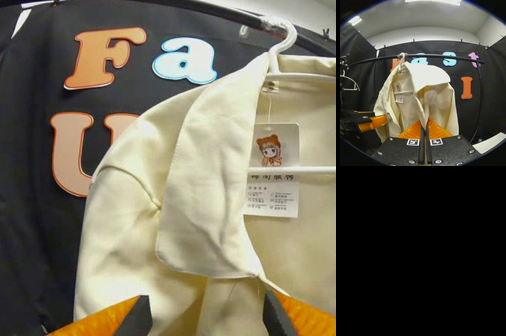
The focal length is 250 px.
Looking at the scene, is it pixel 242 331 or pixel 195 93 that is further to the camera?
pixel 195 93

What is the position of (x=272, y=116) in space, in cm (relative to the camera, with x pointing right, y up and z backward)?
(8.9, 5.3, -19.4)

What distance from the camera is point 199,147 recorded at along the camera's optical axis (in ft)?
0.597

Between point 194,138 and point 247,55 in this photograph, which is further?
point 247,55

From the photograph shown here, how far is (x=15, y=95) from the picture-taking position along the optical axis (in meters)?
0.760

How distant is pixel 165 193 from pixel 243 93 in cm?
11.0

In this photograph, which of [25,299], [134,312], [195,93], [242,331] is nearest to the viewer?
[134,312]

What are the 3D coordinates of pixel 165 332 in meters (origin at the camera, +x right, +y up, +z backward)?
(-0.010, -0.178, -0.185)

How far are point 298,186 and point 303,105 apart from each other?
0.083 metres

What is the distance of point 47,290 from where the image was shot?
77.2 cm

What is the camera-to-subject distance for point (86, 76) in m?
0.771

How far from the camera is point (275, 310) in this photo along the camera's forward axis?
0.328ft

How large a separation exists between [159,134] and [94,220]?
112 mm

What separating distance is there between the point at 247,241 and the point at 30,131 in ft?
2.904

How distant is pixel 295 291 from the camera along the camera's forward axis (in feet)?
0.542

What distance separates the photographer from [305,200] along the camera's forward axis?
18.1 centimetres

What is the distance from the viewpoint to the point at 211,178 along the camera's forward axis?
0.174 meters

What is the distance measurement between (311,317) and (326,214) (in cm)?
11.6

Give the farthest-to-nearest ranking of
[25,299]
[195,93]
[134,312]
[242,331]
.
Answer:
[25,299] → [195,93] → [242,331] → [134,312]

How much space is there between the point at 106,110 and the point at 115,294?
2.292ft

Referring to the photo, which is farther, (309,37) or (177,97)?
(309,37)

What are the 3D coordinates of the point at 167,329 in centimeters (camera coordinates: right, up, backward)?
(-0.8, -17.3, -18.5)

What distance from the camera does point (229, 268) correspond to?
0.507 ft
